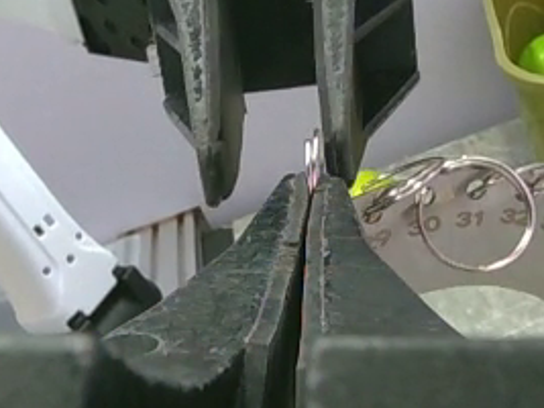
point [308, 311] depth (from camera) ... 3.5 inches.
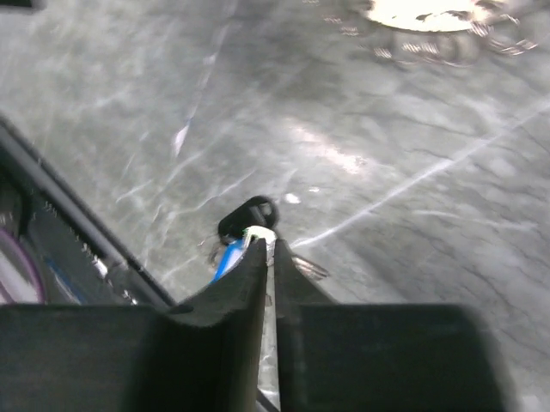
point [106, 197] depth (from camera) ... 10.9 inches.
